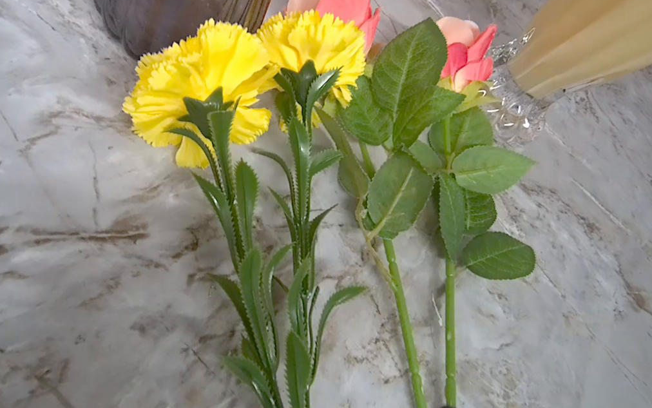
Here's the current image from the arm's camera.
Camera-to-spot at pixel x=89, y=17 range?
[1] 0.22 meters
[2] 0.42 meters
[1] 0.22 meters
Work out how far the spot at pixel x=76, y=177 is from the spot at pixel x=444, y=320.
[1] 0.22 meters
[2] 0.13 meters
[1] 0.22 meters
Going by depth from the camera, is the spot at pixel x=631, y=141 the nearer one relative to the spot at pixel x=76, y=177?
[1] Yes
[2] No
[2] No
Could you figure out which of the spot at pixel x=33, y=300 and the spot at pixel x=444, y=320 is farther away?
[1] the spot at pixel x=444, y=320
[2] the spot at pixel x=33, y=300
[1] the spot at pixel x=444, y=320
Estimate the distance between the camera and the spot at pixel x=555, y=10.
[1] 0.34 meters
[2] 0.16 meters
[1] 0.34 meters
